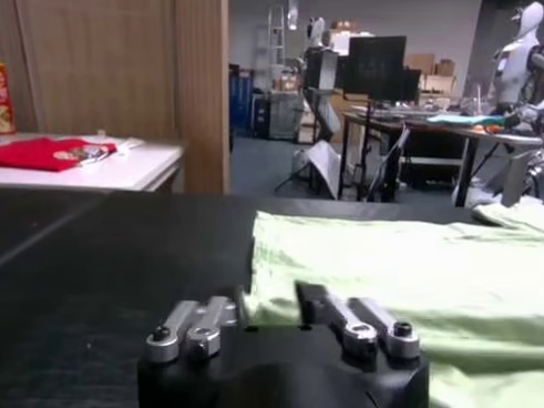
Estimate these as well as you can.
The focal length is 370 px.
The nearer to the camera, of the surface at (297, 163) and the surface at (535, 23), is the surface at (535, 23).
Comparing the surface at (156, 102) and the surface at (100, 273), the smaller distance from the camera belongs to the surface at (100, 273).
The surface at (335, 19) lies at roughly 23.8 feet from the camera.
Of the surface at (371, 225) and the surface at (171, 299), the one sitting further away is the surface at (371, 225).
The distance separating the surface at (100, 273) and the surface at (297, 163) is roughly 12.6 feet.
